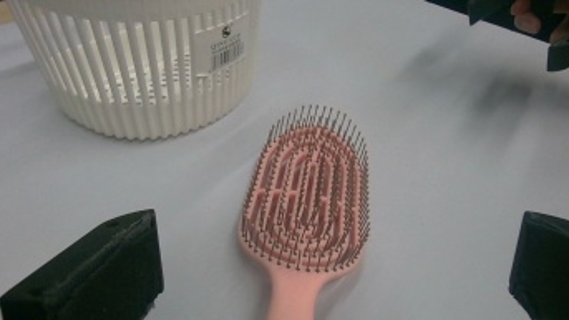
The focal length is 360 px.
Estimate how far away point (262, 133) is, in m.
0.276
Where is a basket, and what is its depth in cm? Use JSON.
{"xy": [146, 62], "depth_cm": 20.6}
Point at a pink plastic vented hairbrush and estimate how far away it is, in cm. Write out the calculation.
Location: (304, 221)
Opposite edges: (248, 252), (362, 252)
Span in pixels = 362 - 248 = 114 px
Actual span ≈ 6.3 cm
Distance = focal length * actual span / span in pixels = 360 * 6.3 / 114 = 19.9 cm
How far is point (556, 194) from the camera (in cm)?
27.4
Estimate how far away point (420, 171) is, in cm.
27.1
